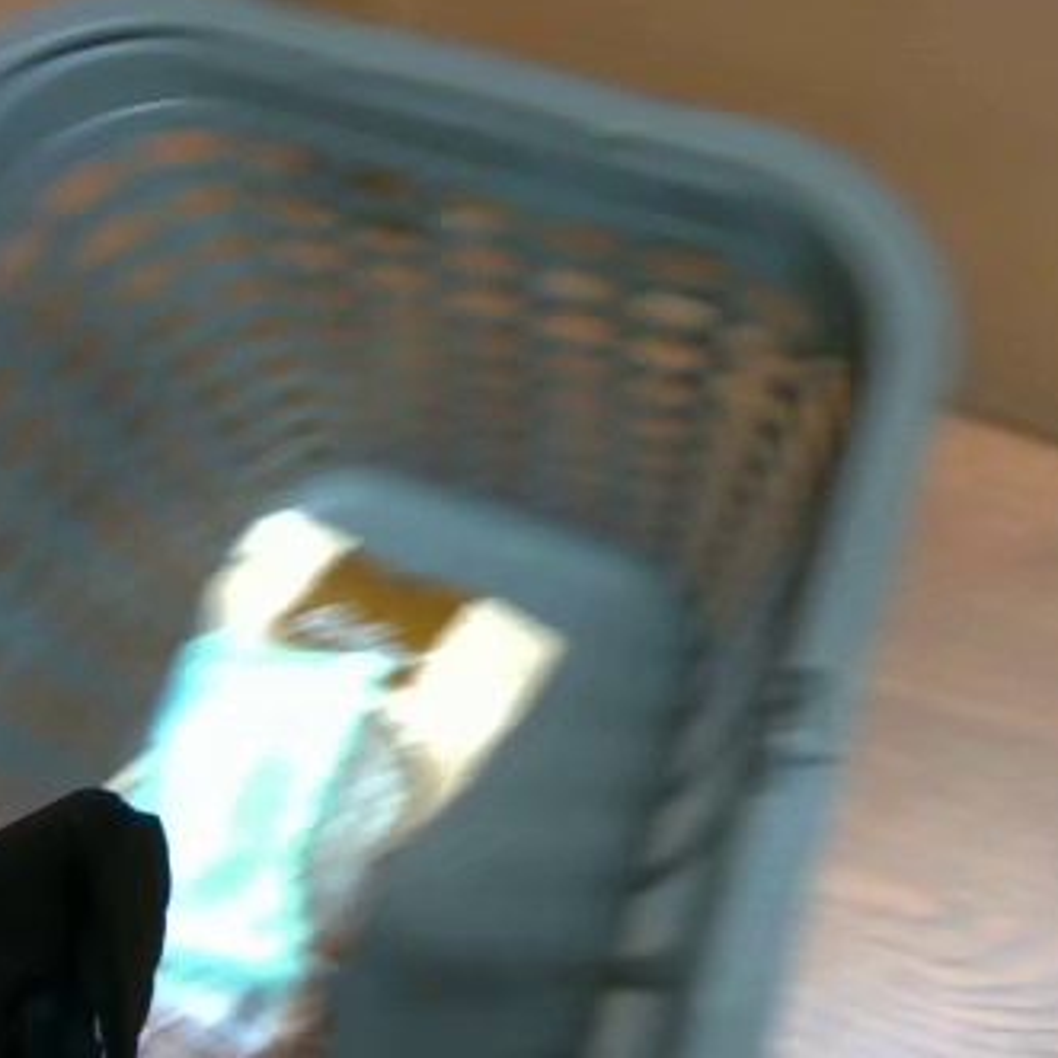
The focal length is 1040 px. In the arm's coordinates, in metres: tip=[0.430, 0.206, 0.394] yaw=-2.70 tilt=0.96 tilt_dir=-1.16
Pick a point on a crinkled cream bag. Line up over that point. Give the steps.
Crinkled cream bag: at (359, 660)
Where the gripper would land: (601, 1005)
Gap right in the picture ~ -0.109 m
Gap up in the picture ~ 0.132 m
Picture right, in the arm's axes = (cos(yaw), sin(yaw)) = (cos(-2.70), sin(-2.70)) = (-0.904, -0.427)
Picture up, in the arm's axes = (-sin(yaw), cos(yaw)) = (0.427, -0.904)
Move = gap right * picture right + gap up * picture up = -0.109 * (-0.904, -0.427) + 0.132 * (0.427, -0.904) = (0.155, -0.073) m
New position = tip + move = (0.430, 0.206) + (0.155, -0.073) = (0.585, 0.133) m
Distance to move = sqrt(0.155**2 + (-0.073)**2) = 0.171 m
Lined up to begin with (within 0.02 m)? 0.171 >= 0.02, so no
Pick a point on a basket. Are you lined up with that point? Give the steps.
Basket: at (257, 257)
Where the gripper would land: (601, 1005)
Gap right in the picture ~ -0.139 m
Gap up in the picture ~ 0.247 m
Picture right, in the arm's axes = (cos(yaw), sin(yaw)) = (cos(-2.70), sin(-2.70)) = (-0.904, -0.427)
Picture up, in the arm's axes = (-sin(yaw), cos(yaw)) = (0.427, -0.904)
Move = gap right * picture right + gap up * picture up = -0.139 * (-0.904, -0.427) + 0.247 * (0.427, -0.904) = (0.231, -0.164) m
New position = tip + move = (0.430, 0.206) + (0.231, -0.164) = (0.661, 0.042) m
Distance to move = sqrt(0.231**2 + (-0.164)**2) = 0.283 m
Lined up (within 0.02 m)? 0.283 >= 0.02, so no
